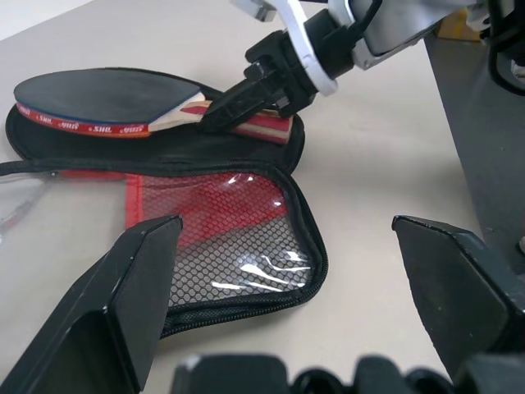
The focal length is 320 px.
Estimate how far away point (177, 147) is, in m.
0.273
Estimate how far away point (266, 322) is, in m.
0.181
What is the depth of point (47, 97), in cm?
27.0
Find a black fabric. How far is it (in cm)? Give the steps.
Location: (35, 141)
Edges: (6, 134), (304, 144)
Apparent span = sqrt((304 - 6)^2 + (144 - 134)^2) = 298 px
Physical span ≈ 25.6 cm
Distance = focal length * physical span / apparent span = 320 * 25.6 / 298 = 27.5 cm
